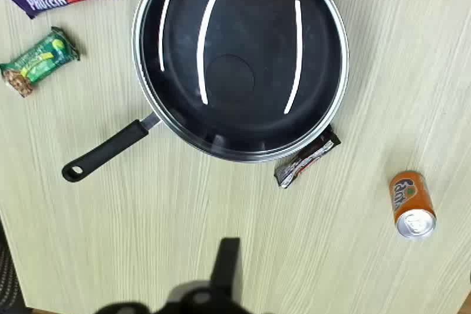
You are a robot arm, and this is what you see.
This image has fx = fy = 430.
Is there a green bar in this image?
yes
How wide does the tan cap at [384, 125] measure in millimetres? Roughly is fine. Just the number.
no tan cap in view
Find an orange soda can and give the pixel.
[414, 204]
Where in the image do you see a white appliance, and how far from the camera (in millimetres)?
no white appliance in this image
Point to a dark snack bar.
[308, 156]
